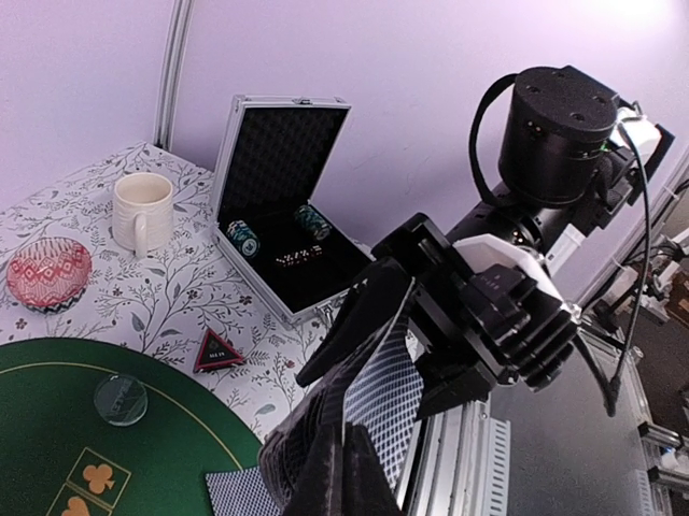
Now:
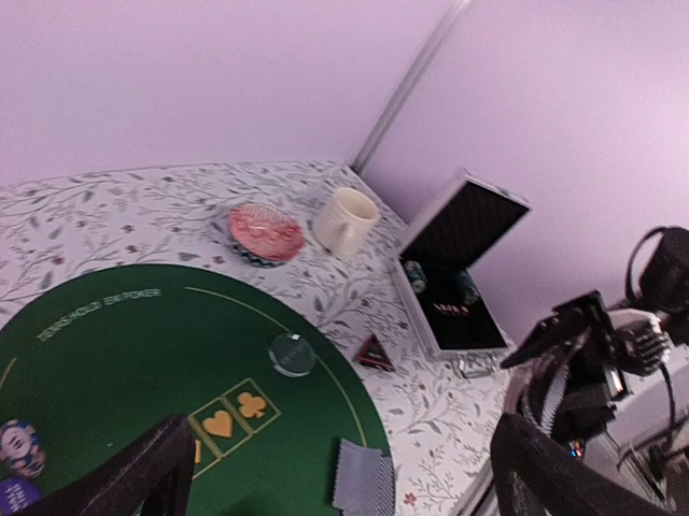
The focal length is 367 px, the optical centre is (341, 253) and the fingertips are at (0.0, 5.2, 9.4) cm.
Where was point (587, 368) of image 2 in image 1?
[445, 336]
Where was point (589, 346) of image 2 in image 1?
[433, 307]
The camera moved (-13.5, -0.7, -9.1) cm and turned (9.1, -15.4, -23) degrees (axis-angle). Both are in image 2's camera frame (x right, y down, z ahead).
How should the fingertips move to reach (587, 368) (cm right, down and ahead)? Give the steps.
Same point in image 1: (445, 336)
Lens distortion: too large to triangulate
Depth: about 25.4 cm
Right of the camera: about 20.9 cm
Down from the camera: about 9.8 cm
Offset = (right, down, depth) - fingertips = (20.9, 9.8, 25.4) - (0.0, 5.2, 9.4) = (20.9, 4.6, 16.0) cm
Between the fingers? no
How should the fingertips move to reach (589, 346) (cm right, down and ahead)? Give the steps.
Same point in image 1: (433, 307)
Lens distortion: too large to triangulate
Depth: about 25.0 cm
Right of the camera: about 20.6 cm
Down from the camera: about 7.7 cm
Offset = (right, down, depth) - fingertips = (20.6, 7.7, 25.0) - (0.0, 5.2, 9.4) = (20.6, 2.5, 15.6) cm
Between the fingers? no
